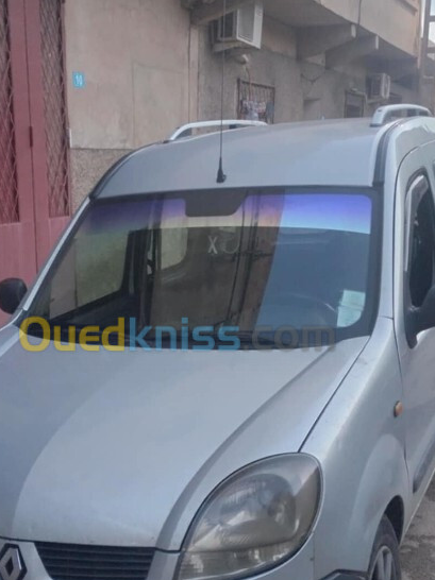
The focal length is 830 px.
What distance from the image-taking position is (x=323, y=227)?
3.24 meters

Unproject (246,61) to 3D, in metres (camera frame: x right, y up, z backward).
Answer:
(0.37, 3.01, -11.10)

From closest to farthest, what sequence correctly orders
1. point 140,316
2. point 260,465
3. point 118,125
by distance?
1. point 260,465
2. point 140,316
3. point 118,125

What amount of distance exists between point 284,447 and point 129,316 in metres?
1.22

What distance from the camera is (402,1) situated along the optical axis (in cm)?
1785

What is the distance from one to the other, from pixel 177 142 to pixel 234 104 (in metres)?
7.74

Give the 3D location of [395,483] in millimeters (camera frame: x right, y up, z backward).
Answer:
(578, -634, -2692)

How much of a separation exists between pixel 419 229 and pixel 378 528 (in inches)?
59.8

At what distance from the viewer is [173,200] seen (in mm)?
3580

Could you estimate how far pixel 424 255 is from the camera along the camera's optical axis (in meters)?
3.59

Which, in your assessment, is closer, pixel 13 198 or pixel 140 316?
pixel 140 316

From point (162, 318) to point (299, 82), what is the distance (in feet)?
38.3

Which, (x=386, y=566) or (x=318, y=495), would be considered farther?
(x=386, y=566)

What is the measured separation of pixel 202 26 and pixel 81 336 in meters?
7.81

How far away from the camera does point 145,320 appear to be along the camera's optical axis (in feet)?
10.6

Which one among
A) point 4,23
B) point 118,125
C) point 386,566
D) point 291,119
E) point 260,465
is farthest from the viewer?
point 291,119

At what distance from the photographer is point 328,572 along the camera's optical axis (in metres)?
2.18

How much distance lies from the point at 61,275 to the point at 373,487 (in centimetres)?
173

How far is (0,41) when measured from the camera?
6.75 meters

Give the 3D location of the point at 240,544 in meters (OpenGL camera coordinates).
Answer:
(0.06, -0.65, -2.09)

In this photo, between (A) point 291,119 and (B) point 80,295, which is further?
(A) point 291,119

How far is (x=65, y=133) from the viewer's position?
25.4ft

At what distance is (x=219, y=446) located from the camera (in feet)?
7.44
